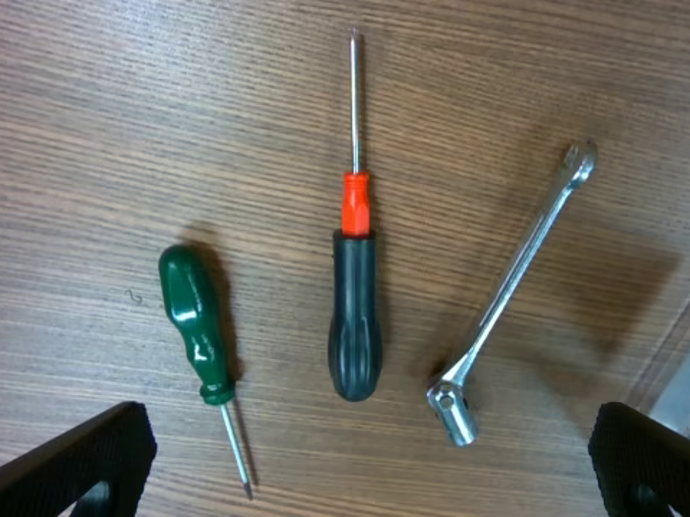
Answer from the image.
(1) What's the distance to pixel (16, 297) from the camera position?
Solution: ~210 millimeters
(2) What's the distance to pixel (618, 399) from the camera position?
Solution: ~219 millimeters
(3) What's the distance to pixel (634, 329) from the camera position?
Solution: ~205 millimeters
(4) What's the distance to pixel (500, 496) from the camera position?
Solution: ~241 millimeters
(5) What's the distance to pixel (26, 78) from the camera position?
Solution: ~179 millimeters
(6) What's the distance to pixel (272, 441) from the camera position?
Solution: ~233 millimeters
